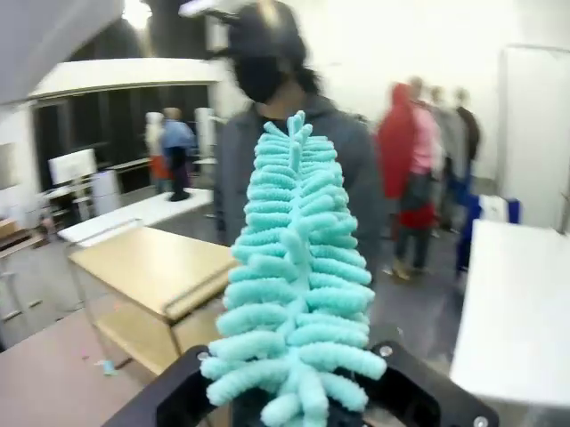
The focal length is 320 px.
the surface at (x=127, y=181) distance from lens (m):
5.820
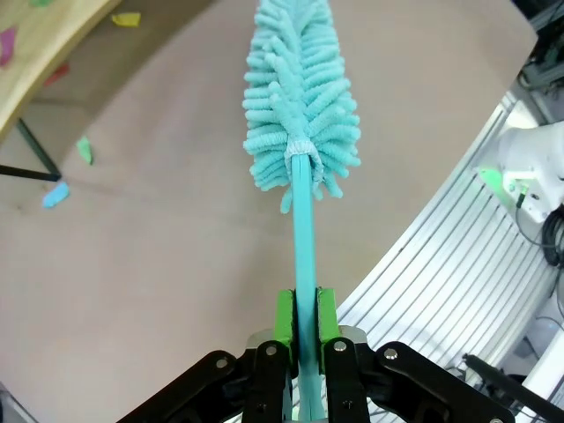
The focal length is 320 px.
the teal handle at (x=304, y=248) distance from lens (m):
0.145
